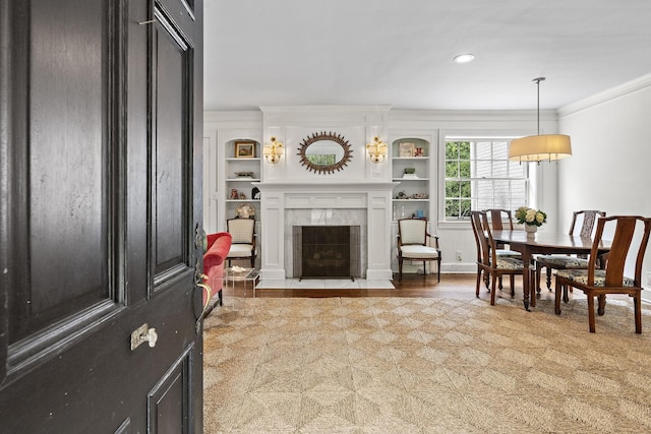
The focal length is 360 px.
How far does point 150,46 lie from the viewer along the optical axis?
2.59 feet

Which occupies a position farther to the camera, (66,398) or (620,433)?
(620,433)

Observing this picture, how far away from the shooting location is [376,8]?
2.71 m

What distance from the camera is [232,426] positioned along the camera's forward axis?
5.77 feet

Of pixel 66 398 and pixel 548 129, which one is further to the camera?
pixel 548 129

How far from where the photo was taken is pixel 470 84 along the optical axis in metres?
4.39

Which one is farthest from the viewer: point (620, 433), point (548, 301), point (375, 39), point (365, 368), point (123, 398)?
point (548, 301)

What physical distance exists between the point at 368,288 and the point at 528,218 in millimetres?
2080

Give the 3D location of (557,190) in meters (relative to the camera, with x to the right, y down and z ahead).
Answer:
(3.69, -0.42, 5.70)

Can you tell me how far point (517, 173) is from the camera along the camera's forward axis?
231 inches

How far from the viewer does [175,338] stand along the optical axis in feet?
3.14

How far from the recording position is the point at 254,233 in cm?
567

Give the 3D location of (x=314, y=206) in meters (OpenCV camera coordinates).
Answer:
(-0.16, -0.15, 5.38)

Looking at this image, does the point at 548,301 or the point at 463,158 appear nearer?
the point at 548,301

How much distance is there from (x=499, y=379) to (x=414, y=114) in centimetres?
429

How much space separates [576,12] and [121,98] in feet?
11.1

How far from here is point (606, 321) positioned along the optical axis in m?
3.31

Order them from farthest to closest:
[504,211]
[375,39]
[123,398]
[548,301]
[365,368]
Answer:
1. [504,211]
2. [548,301]
3. [375,39]
4. [365,368]
5. [123,398]

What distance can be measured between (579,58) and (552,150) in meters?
0.95

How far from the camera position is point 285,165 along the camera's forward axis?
5406 mm

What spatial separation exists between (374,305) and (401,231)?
6.23ft

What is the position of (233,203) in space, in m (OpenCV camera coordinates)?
(-1.52, -0.22, 5.93)

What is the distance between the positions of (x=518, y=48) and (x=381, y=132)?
88.3 inches
